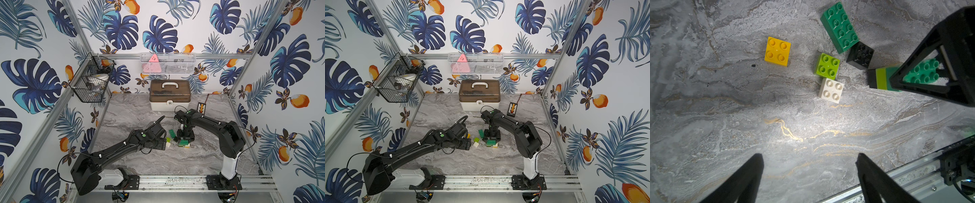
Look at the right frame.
A gripper closing on the loose yellow brick near <777, 51> needs an opening of about 32 millimetres.
